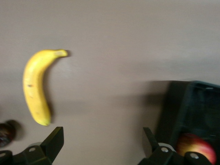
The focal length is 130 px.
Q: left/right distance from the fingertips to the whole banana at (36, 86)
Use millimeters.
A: Roughly 161 millimeters to the left for the whole banana at (36, 86).
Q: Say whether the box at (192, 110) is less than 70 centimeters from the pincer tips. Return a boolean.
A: True
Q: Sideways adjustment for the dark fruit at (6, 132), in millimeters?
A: I'd say 237 millimeters to the left.
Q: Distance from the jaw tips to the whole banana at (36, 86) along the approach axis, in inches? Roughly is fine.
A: 6 inches from the fingertips.
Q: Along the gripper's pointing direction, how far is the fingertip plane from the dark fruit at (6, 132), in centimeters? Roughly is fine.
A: 14 centimeters or so.
